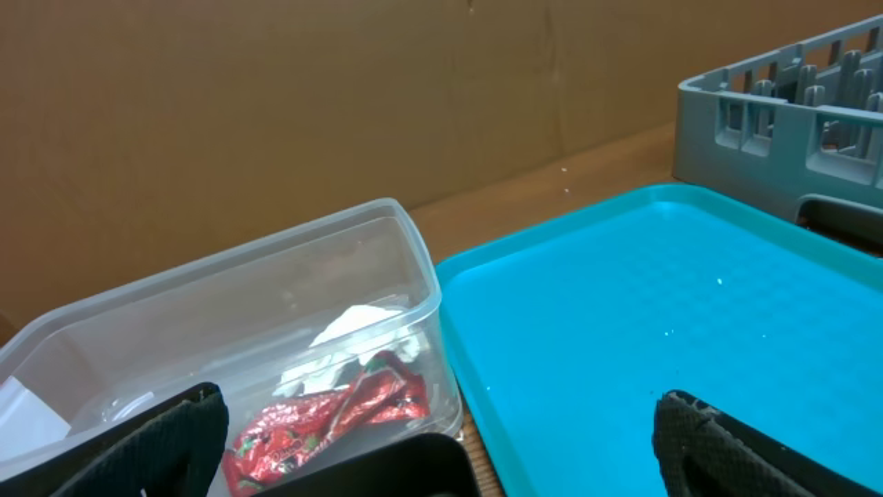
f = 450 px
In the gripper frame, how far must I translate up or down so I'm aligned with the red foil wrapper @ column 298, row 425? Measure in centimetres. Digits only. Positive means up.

-16.0

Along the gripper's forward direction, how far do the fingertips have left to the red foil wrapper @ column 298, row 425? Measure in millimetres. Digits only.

141

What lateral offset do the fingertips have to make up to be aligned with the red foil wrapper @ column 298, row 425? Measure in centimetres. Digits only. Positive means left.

9.4

